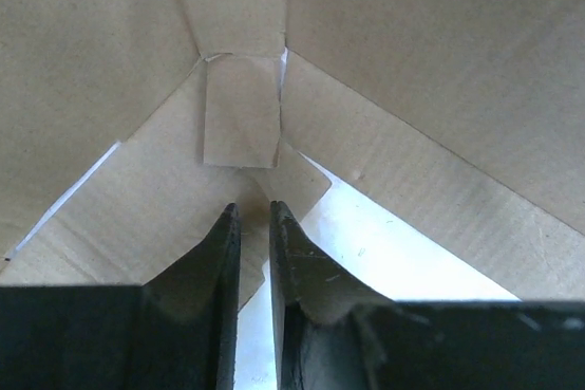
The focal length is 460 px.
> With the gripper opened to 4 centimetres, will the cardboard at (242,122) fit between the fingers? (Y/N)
Y
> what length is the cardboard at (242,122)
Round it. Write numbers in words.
four centimetres
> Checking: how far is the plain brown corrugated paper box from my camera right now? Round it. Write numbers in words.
nine centimetres
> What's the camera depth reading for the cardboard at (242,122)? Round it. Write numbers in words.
fifteen centimetres
